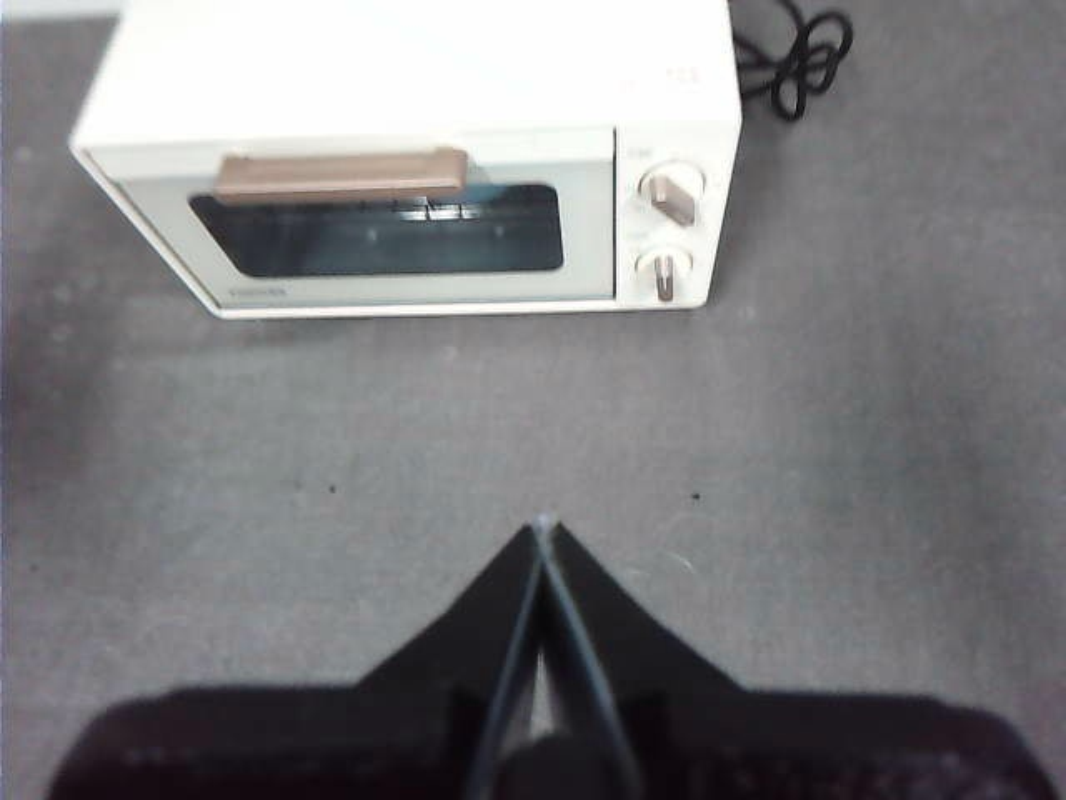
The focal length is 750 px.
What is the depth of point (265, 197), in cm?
39.7
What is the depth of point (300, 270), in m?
0.51
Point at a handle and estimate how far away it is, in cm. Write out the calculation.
Location: (383, 175)
Endpoints: (215, 182), (464, 172)
Size in pixels = √((464 - 215)² + (182 - 172)²) = 249 px
True size ≈ 13.1 cm
Depth = focal length · true size / size in pixels = 750 · 13.1 / 249 = 39.5 cm
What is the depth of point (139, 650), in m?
0.48
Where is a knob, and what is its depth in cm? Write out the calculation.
Location: (672, 187)
Endpoints: (642, 183), (697, 198)
Size in pixels = √((697 - 642)² + (198 - 183)²) = 57 px
True size ≈ 3.3 cm
Depth = focal length · true size / size in pixels = 750 · 3.3 / 57 = 43.4 cm
